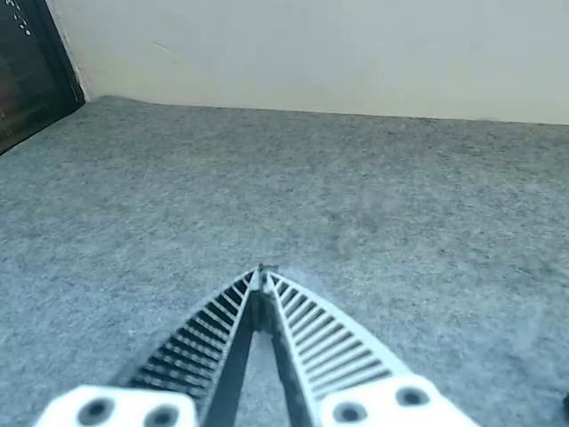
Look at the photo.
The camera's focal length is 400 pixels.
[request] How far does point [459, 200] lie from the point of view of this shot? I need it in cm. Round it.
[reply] 33 cm
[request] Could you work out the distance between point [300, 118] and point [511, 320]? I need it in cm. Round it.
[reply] 31 cm
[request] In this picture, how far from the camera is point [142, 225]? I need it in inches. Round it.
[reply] 13 in
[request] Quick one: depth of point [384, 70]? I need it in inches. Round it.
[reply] 17 in
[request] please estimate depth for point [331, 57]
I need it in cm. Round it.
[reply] 44 cm
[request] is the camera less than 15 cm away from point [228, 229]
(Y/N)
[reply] N
